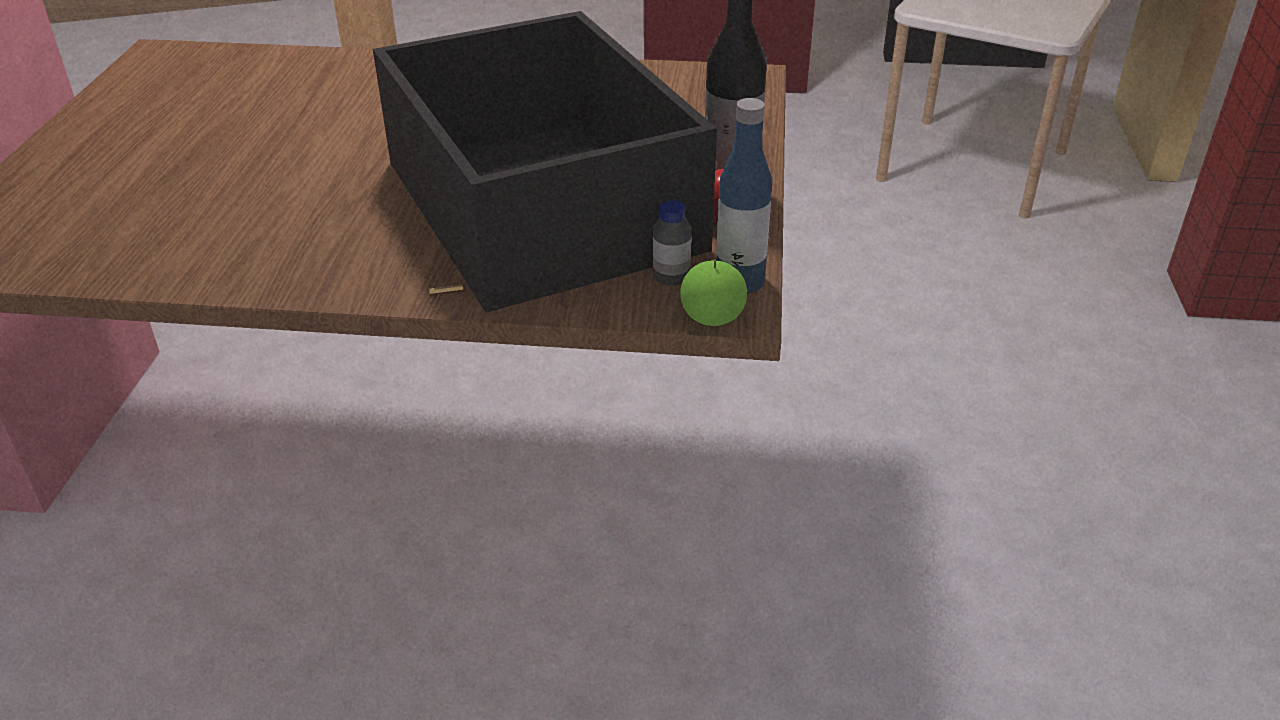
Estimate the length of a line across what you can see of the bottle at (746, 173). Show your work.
True size ≈ 20.5 cm
Edge pixels: (739, 271), (752, 98)
Apparent size = sqrt((752 - 739)^2 + (271 - 98)^2) = 173 px
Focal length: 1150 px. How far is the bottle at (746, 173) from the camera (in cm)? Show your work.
Depth = focal length * true size / apparent size = 1150 * 20.5 / 173 = 136.3 cm
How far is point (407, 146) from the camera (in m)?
1.483
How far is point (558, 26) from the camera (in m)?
1.601
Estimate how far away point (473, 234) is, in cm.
128.7
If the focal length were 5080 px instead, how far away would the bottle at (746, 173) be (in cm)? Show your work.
Depth = focal length * true size / apparent size = 5080 * 20.5 / 173 = 602.0 cm
